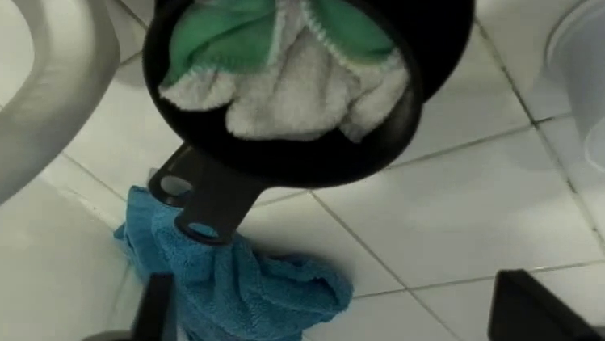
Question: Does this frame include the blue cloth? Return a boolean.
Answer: True

